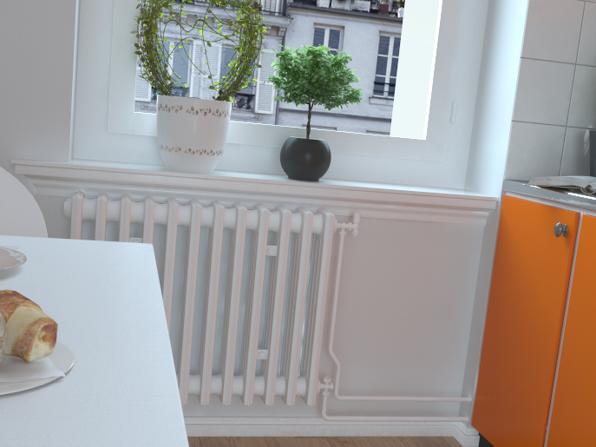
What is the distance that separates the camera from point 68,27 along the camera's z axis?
2.11 metres

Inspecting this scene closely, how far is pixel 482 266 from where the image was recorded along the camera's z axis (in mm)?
2447

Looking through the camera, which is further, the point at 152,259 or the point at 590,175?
the point at 590,175

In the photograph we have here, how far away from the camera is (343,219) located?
2.35 meters

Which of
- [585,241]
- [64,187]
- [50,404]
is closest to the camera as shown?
[50,404]

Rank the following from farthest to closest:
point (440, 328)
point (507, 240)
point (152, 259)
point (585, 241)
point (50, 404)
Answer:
point (440, 328) → point (507, 240) → point (585, 241) → point (152, 259) → point (50, 404)

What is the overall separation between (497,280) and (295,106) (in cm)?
83

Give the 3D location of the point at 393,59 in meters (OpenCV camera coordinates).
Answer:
(0.31, -0.53, 2.49)

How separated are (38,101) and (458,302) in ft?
4.63

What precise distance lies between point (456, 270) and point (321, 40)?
0.85 meters

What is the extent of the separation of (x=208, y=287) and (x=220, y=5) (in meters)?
0.81

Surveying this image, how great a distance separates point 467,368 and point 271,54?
1190 millimetres

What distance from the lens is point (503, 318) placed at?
2292 millimetres

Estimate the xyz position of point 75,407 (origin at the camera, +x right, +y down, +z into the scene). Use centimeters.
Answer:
(-15, 13, 53)

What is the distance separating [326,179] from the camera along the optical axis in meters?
2.46

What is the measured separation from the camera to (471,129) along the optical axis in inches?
102

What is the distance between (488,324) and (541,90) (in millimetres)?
730

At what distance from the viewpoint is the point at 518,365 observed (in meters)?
2.19

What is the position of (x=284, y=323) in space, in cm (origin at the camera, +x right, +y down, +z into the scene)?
(-4, 31, 235)

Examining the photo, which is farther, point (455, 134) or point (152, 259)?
point (455, 134)

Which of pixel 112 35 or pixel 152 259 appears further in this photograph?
pixel 112 35

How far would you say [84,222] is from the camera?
219 cm

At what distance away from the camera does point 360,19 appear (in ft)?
8.02
